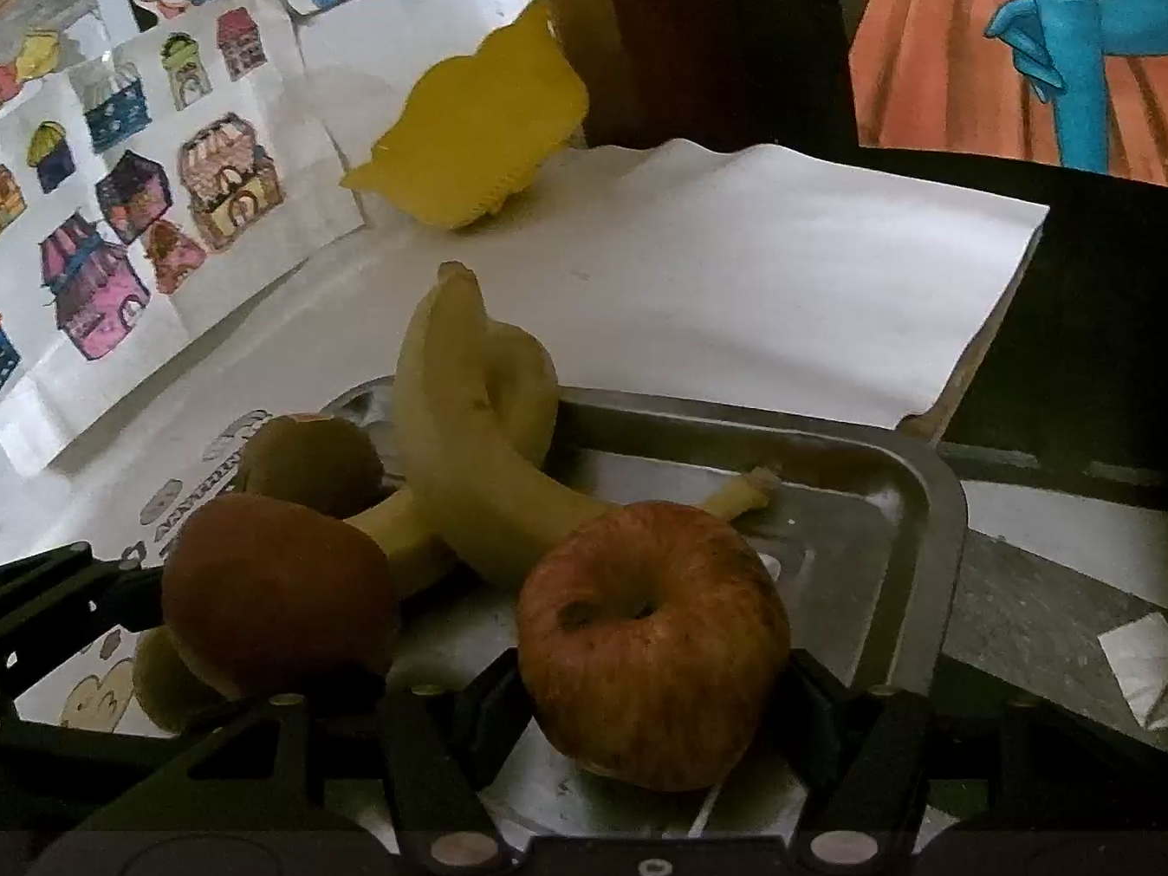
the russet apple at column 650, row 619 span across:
0.053 meters
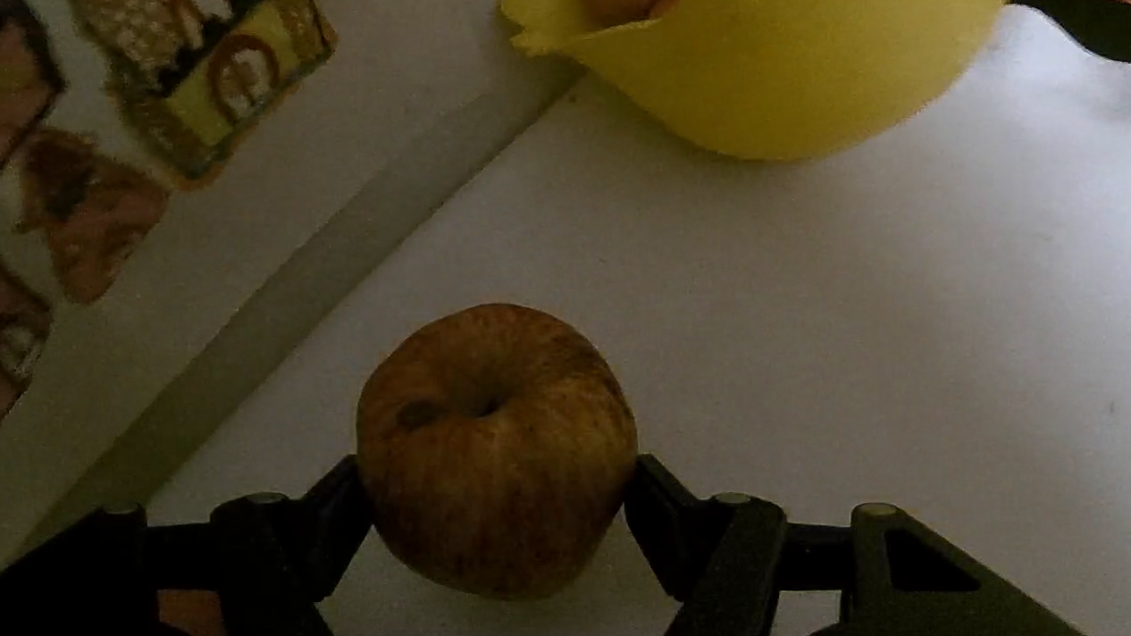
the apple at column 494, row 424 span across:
0.053 meters
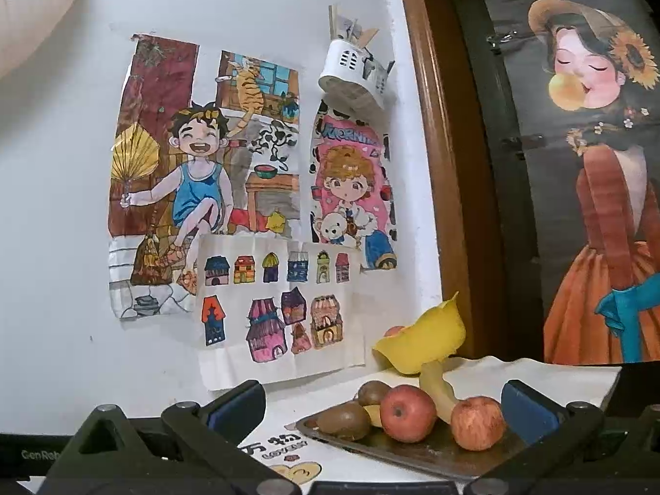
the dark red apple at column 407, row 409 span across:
0.069 meters
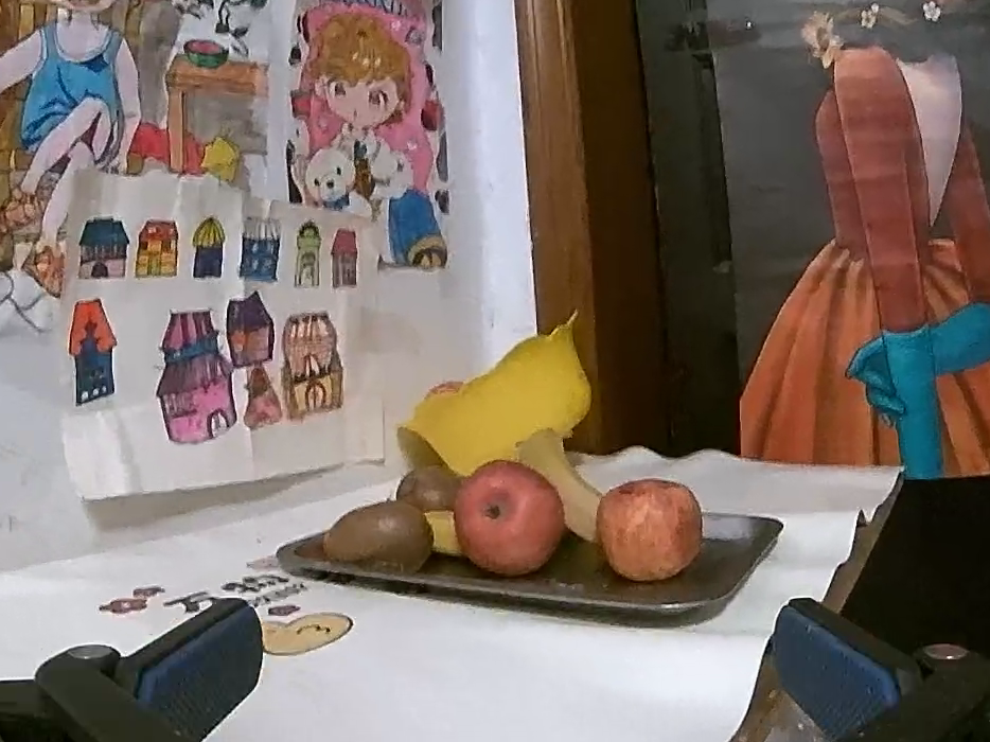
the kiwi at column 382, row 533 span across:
0.040 meters
